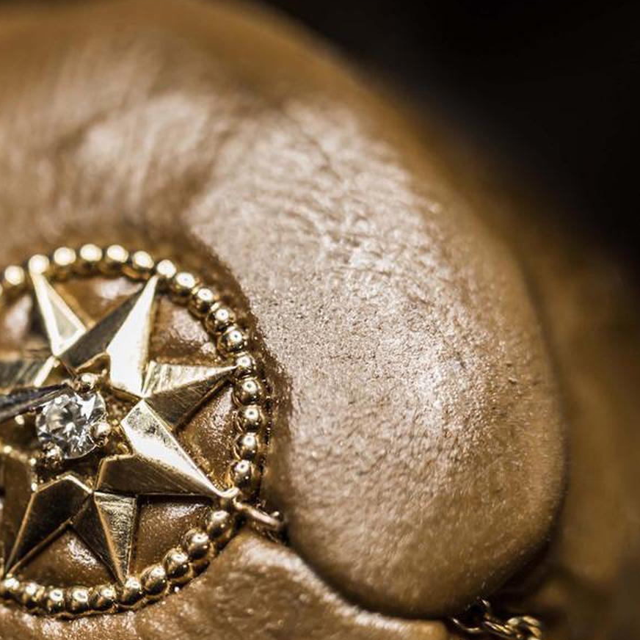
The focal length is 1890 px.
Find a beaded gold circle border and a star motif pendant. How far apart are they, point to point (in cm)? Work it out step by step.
Beaded gold circle border: at (191, 539), depth ≈ 5.6 cm
Star motif pendant: at (90, 431), depth ≈ 5.6 cm
Gap in the image plane ≈ 0.4 cm
Depth gap = 5.6 − 5.6 = 0.0 cm
Total distance = √(gap in the image plane² + depth gap²) = √(0.4² + 0.0²) = 0.4 cm
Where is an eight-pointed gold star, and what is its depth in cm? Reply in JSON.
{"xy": [117, 470], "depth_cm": 5.6}
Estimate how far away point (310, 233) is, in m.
0.06
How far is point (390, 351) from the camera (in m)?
0.06
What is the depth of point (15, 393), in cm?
5.7
